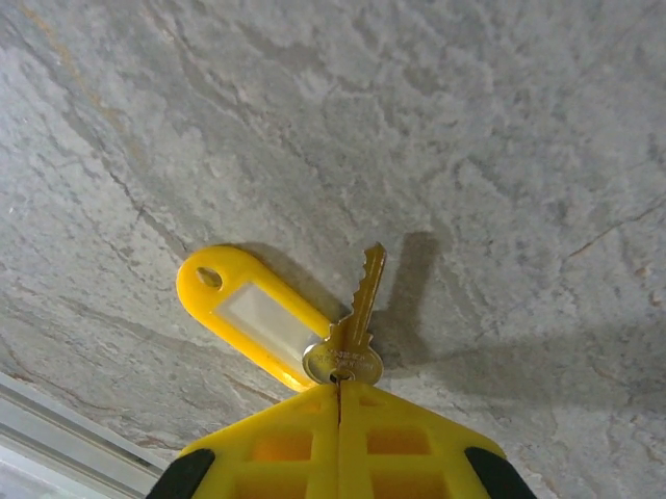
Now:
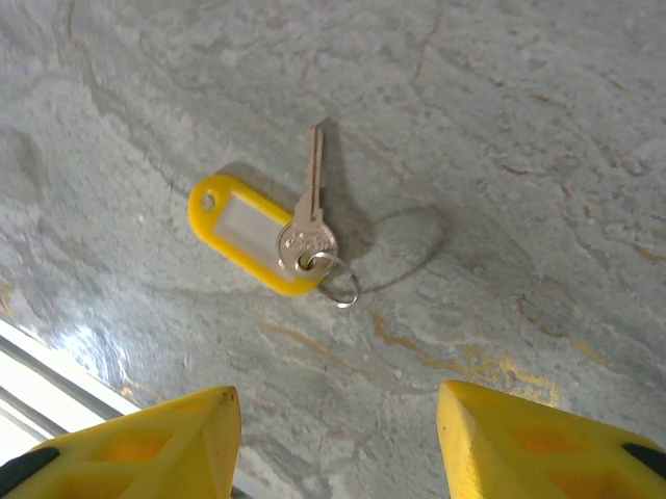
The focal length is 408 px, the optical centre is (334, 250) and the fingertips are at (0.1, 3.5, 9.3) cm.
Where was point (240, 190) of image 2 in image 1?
[263, 280]
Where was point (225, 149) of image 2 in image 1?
[253, 208]
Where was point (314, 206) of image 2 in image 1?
[361, 329]
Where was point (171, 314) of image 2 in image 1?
[106, 338]
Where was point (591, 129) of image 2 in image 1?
out of view
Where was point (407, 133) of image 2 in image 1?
[519, 300]
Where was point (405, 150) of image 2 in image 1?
[505, 313]
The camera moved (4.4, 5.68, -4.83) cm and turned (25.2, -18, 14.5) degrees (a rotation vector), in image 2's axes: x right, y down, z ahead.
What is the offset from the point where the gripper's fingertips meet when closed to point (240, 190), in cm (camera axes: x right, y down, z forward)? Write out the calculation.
Match in image 1: (263, 280)
Lens distortion: small
Without the rotation = (263, 280) rotated by (-25.2, 18, -14.5) degrees = (429, 482)
Parallax in y = 482 − 190 = 292 px
Pixels from centre = 482 − 250 = 232 px
Depth = (focal length × move down − pixels from centre × move ahead) / parallax = (408 × 5.68 − 232 × (-4.83)) / 292 = (2317.44 − (-1120.56)) / 292 = 3438 / 292 = 11.8 cm
Right of the camera = (x − centre x) × depth / focal length = (240 − 334) × 11.8 / 408 = -2.7 cm
Down from the camera = (y − centre y) × depth / focal length = (190 − 250) × 11.8 / 408 = -1.7 cm
Offset = (right, down, depth) − fingertips = (-2.7, -1.7, 11.8) − (0.1, 3.5, 9.3) = (-2.8, -5.2, 2.5) cm
Is that point where the fingertips would close? no
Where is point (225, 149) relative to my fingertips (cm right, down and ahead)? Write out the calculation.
Match in image 1: (253, 208)
Lens distortion: small
Without the rotation = (253, 208) rotated by (-25.2, 18, -14.5) degrees = (398, 398)
Parallax in y = 398 − 149 = 249 px
Pixels from centre = 398 − 250 = 148 px
Depth = (focal length × move down − pixels from centre × move ahead) / parallax = (408 × 5.68 − 148 × (-4.83)) / 249 = (2317.44 − (-714.84)) / 249 = 3032.28 / 249 = 12.2 cm
Right of the camera = (x − centre x) × depth / focal length = (225 − 334) × 12.2 / 408 = -3.3 cm
Down from the camera = (y − centre y) × depth / focal length = (149 − 250) × 12.2 / 408 = -3.0 cm
Offset = (right, down, depth) − fingertips = (-3.3, -3.0, 12.2) − (0.1, 3.5, 9.3) = (-3.4, -6.5, 2.9) cm
Is that point where the fingertips would close? no
